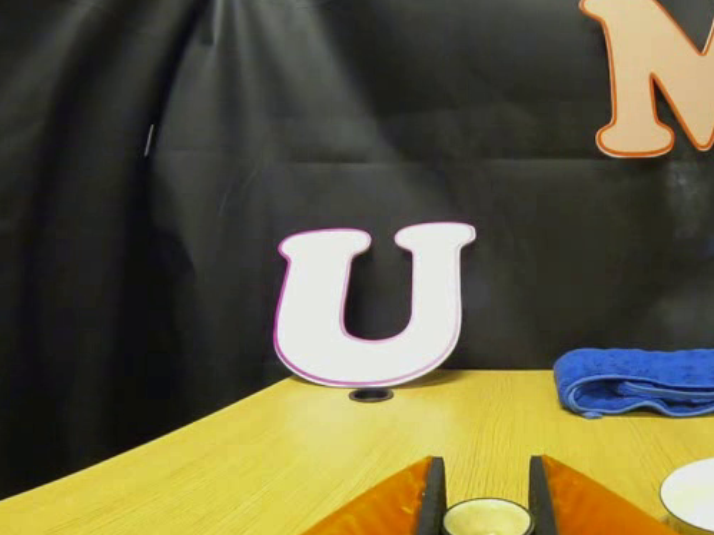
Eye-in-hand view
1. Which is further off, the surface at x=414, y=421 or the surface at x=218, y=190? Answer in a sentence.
Comparing how far the surface at x=414, y=421 and the surface at x=218, y=190 are from the camera, the farther is the surface at x=218, y=190.
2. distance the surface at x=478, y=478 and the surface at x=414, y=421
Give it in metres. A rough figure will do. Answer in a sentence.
The surface at x=478, y=478 and the surface at x=414, y=421 sit about 0.16 m from each other.
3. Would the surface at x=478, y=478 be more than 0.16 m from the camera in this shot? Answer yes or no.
yes
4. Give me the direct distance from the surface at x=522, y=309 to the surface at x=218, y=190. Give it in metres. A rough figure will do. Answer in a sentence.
The actual distance between the surface at x=522, y=309 and the surface at x=218, y=190 is close to 0.53 m.
